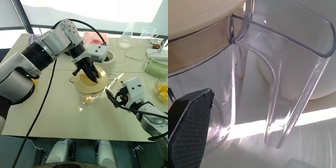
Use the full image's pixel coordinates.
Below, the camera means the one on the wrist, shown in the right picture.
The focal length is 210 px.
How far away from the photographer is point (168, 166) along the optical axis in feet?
0.191

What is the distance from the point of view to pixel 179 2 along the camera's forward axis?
3.14 inches

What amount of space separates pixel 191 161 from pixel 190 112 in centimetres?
1.7

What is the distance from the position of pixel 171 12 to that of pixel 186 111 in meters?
0.037

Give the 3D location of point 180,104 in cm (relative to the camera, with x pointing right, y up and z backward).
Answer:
(-2.6, -0.7, -7.6)

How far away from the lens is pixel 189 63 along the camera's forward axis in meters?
0.086

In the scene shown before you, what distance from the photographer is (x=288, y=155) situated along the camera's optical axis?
224 mm

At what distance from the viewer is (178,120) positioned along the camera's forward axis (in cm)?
6.6

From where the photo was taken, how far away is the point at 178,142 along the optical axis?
63 millimetres

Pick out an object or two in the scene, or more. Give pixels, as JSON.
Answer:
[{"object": "handle", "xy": [293, 66]}]

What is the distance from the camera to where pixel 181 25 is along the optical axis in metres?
0.073

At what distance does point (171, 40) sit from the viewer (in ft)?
0.240

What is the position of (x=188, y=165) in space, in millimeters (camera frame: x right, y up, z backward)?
(-21, -27, -69)

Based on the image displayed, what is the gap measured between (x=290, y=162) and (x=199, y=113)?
0.165 metres
